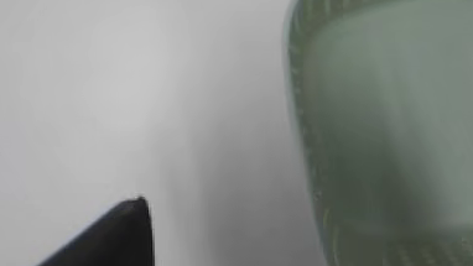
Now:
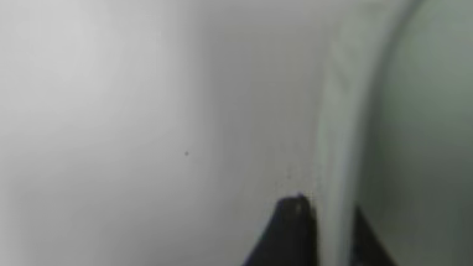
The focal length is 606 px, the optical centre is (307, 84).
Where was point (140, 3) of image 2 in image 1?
[190, 38]
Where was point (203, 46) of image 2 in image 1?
[224, 57]
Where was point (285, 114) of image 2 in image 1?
[271, 90]
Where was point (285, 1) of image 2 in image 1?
[264, 30]
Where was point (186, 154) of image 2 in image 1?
[219, 116]
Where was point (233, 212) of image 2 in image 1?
[247, 148]
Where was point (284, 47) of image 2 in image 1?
[266, 54]
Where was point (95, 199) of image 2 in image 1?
[173, 145]
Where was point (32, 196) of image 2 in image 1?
[139, 145]
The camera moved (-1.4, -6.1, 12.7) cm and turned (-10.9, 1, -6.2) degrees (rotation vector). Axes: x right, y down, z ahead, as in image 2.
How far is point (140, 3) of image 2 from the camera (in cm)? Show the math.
In image 1: (190, 38)
Lens distortion: small
With the camera's turn undone = (190, 38) rotated by (10.9, -1, 6.2) degrees = (187, -95)
Disparity in y = -95 − 3 = -98 px
Pixels from centre = -95 − 84 = -179 px
Depth = (focal length × move down − pixels from centre × move ahead) ÷ disparity = (606 × (-6.1) − (-179) × 12.7) ÷ (-98) = (-3696.6 − (-2273.3)) ÷ (-98) = -1423.3 ÷ (-98) = 14.5 cm
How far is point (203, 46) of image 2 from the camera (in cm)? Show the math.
In image 1: (224, 57)
Lens distortion: small
With the camera's turn undone = (224, 57) rotated by (10.9, -1, 6.2) degrees = (221, -71)
Disparity in y = -71 − 46 = -117 px
Pixels from centre = -71 − 84 = -155 px
Depth = (focal length × move down − pixels from centre × move ahead) ÷ disparity = (606 × (-6.1) − (-155) × 12.7) ÷ (-117) = (-3696.6 − (-1968.5)) ÷ (-117) = -1728.1 ÷ (-117) = 14.8 cm
